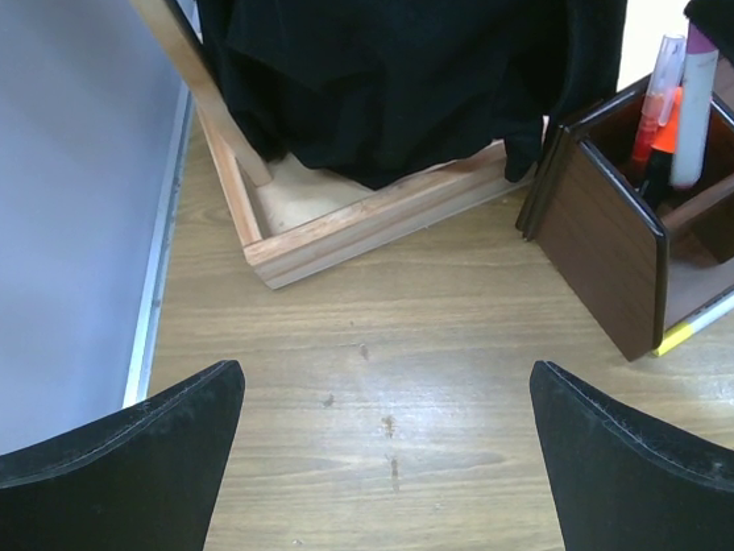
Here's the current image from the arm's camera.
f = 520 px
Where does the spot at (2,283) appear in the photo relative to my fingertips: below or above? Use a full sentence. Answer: In the photo, the spot at (2,283) is above the fingertips.
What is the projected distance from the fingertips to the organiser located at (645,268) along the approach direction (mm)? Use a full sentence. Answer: Counting only the direction the gripper points, the organiser located at (645,268) is ahead of the jaw tips by 125 mm.
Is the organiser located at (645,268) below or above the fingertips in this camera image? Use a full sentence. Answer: The organiser located at (645,268) appears above the fingertips in the camera image.
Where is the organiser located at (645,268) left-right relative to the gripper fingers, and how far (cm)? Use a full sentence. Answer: Seen from the wrist camera, the organiser located at (645,268) is offset from the fingertips by 14.3 cm to the right.
